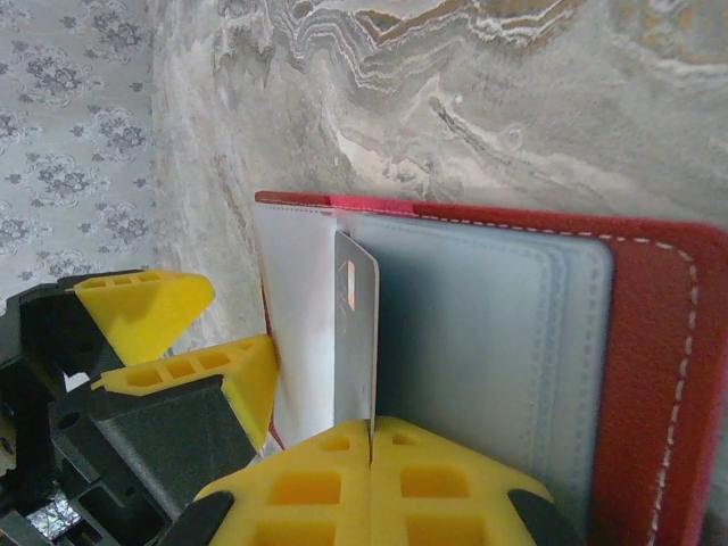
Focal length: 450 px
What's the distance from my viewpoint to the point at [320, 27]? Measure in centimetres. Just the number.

13.7

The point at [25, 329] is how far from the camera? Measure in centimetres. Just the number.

18.0

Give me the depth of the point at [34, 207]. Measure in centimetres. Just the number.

51.9

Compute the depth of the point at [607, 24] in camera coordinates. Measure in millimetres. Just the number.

62

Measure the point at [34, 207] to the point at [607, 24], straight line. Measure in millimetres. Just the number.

626

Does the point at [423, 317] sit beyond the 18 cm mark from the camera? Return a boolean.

False

